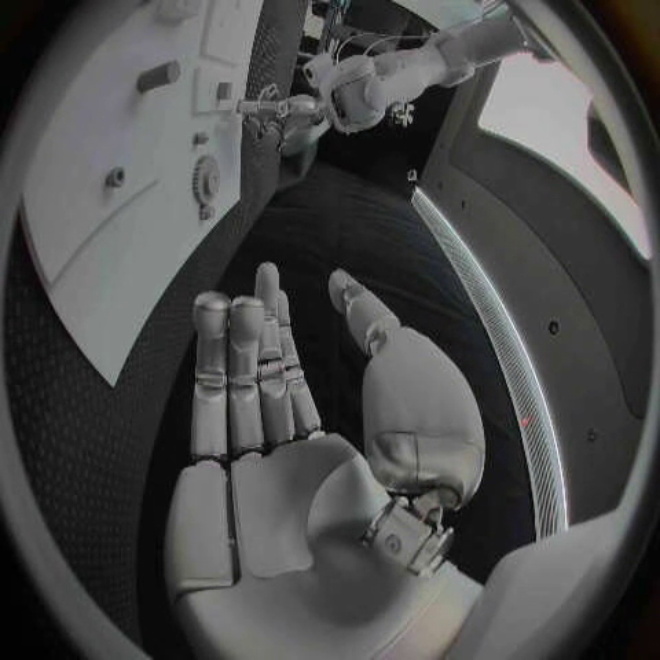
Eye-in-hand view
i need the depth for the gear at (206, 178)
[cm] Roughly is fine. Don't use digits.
Twenty centimetres
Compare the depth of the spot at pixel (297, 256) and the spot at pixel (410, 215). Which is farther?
The spot at pixel (410, 215)
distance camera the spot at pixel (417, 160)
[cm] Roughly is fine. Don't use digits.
One hundred seventy-nine centimetres
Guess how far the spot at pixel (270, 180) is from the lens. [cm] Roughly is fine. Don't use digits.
Fifty-four centimetres
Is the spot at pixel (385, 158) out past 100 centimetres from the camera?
Yes
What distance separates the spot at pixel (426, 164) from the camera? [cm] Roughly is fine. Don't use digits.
One hundred seventy-nine centimetres
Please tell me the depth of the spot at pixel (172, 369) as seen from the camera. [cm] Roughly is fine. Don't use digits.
Twenty-three centimetres
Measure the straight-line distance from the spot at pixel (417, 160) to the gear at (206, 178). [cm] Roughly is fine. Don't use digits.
Two hundred fifty-seven centimetres
